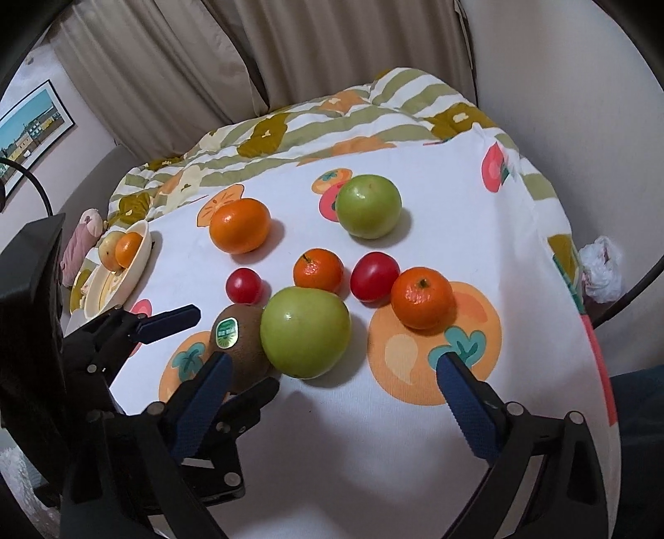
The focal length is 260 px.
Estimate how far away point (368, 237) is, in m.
0.195
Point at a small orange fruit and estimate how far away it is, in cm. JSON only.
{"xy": [240, 225], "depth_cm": 20.9}
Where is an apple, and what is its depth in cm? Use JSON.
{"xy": [305, 324], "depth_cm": 13.0}
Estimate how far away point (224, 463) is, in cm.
8.1
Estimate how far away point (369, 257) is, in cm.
16.7
